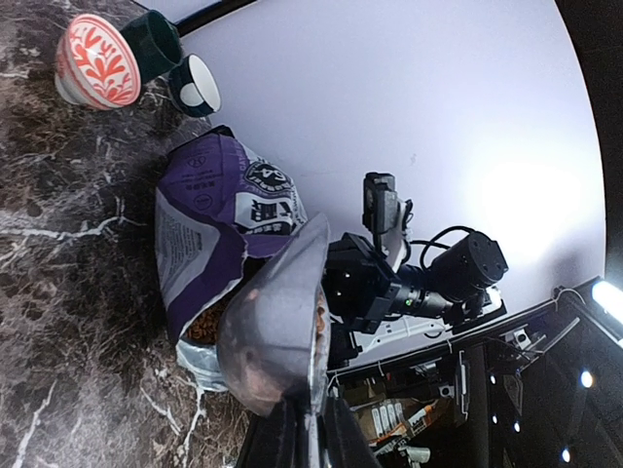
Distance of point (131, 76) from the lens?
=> 319 millimeters.
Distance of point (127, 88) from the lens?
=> 314 millimeters.
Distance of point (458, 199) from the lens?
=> 740 millimeters.
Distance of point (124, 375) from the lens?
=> 256 millimeters.
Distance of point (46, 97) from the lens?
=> 242 millimeters.
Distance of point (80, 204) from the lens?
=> 269 millimeters.
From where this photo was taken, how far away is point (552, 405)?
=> 3045 millimeters.
